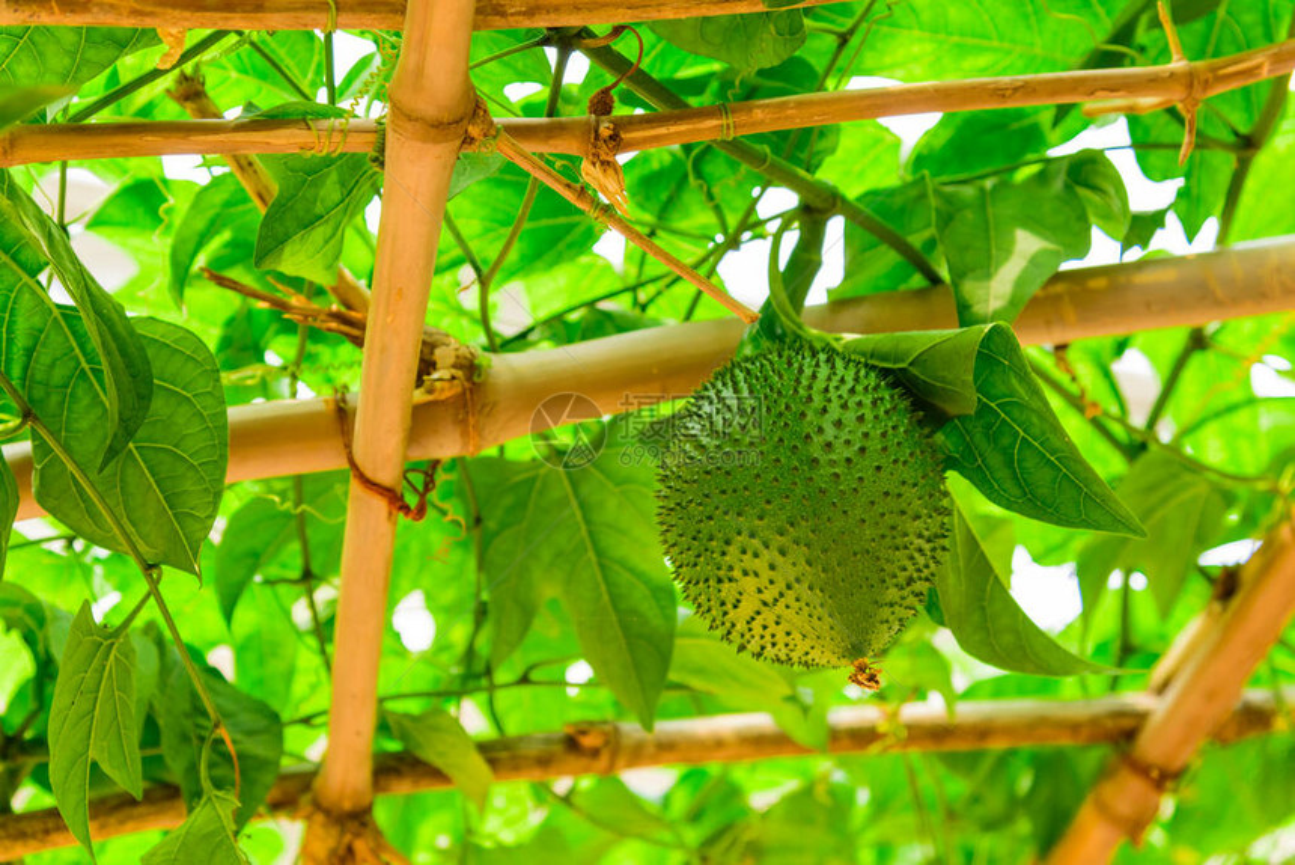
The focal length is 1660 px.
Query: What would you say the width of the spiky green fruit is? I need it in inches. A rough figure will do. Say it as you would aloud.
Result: Five inches.
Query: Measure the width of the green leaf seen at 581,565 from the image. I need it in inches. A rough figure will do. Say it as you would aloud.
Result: Four inches.
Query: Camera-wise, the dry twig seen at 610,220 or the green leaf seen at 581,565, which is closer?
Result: The dry twig.
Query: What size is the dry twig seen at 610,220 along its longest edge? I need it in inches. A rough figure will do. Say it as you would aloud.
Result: Five inches.
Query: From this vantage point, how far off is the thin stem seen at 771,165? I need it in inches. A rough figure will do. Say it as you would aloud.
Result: Twenty-seven inches.
